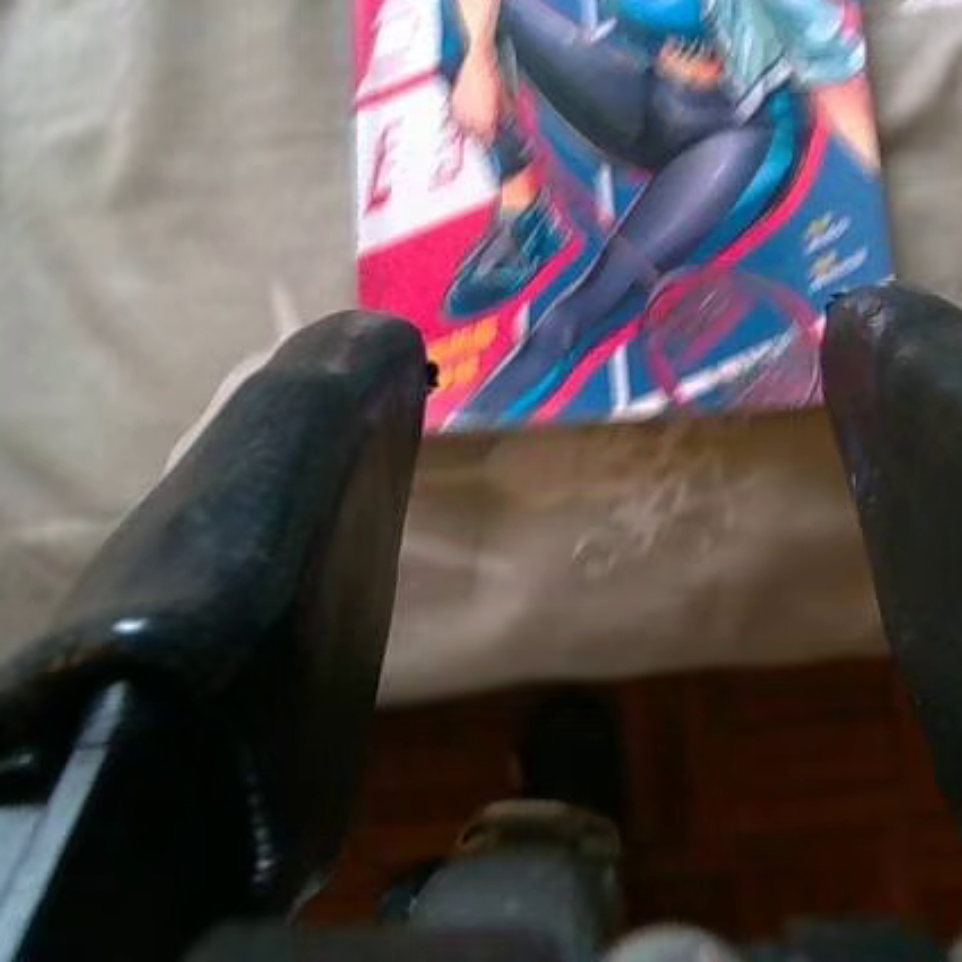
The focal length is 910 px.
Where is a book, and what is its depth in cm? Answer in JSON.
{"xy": [621, 202], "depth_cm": 24.9}
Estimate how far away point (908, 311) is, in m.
0.09
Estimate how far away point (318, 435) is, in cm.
6.8
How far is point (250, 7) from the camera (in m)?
0.27
